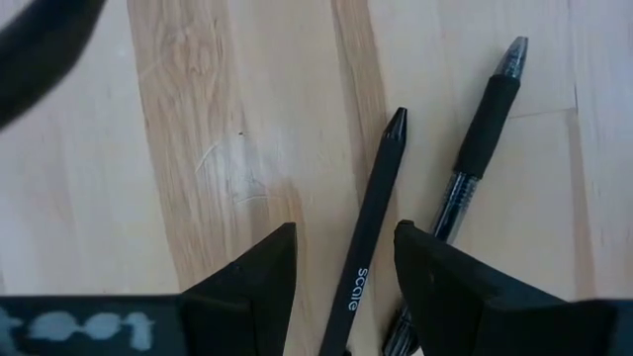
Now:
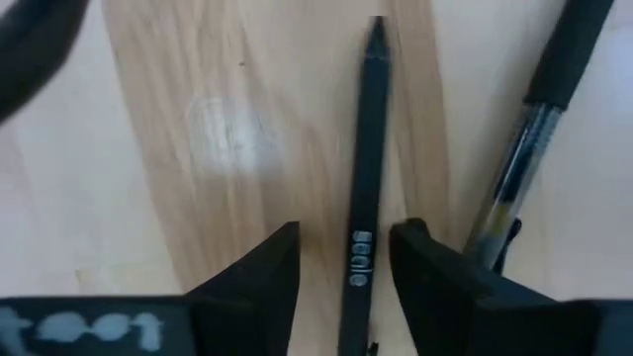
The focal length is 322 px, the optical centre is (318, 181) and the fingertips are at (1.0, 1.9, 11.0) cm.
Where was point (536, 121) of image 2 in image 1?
[459, 186]
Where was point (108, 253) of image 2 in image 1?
[126, 275]
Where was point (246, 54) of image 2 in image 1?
[244, 127]
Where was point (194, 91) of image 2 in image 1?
[203, 152]
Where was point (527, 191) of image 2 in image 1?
[454, 241]
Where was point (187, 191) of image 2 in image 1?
[194, 228]
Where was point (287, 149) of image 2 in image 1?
[272, 200]
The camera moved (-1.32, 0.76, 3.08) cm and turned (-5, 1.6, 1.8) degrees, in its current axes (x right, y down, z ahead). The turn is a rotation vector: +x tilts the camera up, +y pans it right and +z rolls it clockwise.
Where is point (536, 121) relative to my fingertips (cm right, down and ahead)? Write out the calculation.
Same point in image 1: (459, 186)
Lens distortion: small
Corrected for the turn = (459, 186) rotated by (5, -1.6, -1.8) degrees = (448, 154)
Parallax in x = 448 - 536 = -88 px
Pixels from centre = 448 - 318 = 130 px
Depth = (focal length * move right - pixels from centre * move ahead) / parallax = (322 * (-1.32) - 130 * 3.08) / (-88) = (-425.04 - 400.4) / (-88) = -825.44 / (-88) = 9.4 cm
Right of the camera = (x - centre x) * depth / focal length = (536 - 318) * 9.4 / 322 = 6.4 cm
Down from the camera = (y - centre y) * depth / focal length = (121 - 181) * 9.4 / 322 = -1.8 cm
Offset = (right, down, depth) - fingertips = (6.4, -1.8, 9.4) - (1.0, 1.9, 11.0) = (5.4, -3.7, -1.6) cm
Between the fingers? no
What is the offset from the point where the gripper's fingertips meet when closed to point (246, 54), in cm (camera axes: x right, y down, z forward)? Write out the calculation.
Same point in image 1: (244, 127)
Lens distortion: small
Corrected for the turn = (244, 127) rotated by (5, -1.6, -1.8) degrees = (231, 100)
Parallax in y = 100 - 54 = 46 px
Pixels from centre = 100 - 181 = -81 px
Depth = (focal length * move down - pixels from centre * move ahead) / parallax = (322 * 0.76 - (-81) * 3.08) / 46 = (244.72 - (-249.48)) / 46 = 494.2 / 46 = 10.7 cm
Right of the camera = (x - centre x) * depth / focal length = (246 - 318) * 10.7 / 322 = -2.4 cm
Down from the camera = (y - centre y) * depth / focal length = (54 - 181) * 10.7 / 322 = -4.2 cm
Offset = (right, down, depth) - fingertips = (-2.4, -4.2, 10.7) - (1.0, 1.9, 11.0) = (-3.4, -6.1, -0.3) cm
Between the fingers? no
